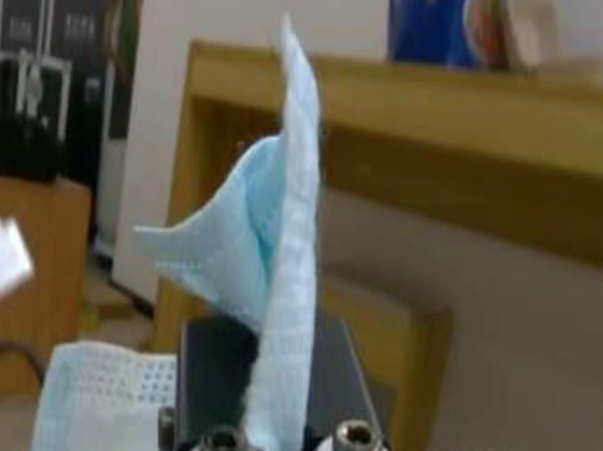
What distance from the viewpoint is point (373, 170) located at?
1618 millimetres

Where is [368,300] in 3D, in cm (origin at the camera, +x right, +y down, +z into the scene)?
(15.3, 13.4, 141.5)

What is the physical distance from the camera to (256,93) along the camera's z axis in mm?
1381

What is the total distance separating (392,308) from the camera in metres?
1.377

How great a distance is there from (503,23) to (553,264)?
1.398 feet

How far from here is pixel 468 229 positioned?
149.6 centimetres

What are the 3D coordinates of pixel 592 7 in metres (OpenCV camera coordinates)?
(0.595, -0.335, 1.377)

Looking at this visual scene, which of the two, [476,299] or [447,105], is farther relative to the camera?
[476,299]

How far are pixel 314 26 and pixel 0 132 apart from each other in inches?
37.17

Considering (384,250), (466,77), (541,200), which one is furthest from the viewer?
(384,250)

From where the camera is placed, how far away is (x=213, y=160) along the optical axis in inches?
62.83

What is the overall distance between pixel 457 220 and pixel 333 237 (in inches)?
13.95

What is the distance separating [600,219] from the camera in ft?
4.244

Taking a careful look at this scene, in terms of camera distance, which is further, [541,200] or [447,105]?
[541,200]

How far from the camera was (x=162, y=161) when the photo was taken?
2.271 metres

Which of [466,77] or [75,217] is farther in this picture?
[75,217]

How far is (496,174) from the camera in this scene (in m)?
1.343

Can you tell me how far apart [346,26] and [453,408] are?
85.7 cm

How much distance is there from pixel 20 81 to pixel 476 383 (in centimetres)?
221.9

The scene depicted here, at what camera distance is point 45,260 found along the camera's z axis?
4.835ft

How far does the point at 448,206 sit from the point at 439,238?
0.071 metres

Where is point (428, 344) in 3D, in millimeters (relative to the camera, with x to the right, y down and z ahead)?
(290, 211, 1418)

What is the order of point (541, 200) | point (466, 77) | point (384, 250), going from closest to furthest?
point (466, 77), point (541, 200), point (384, 250)
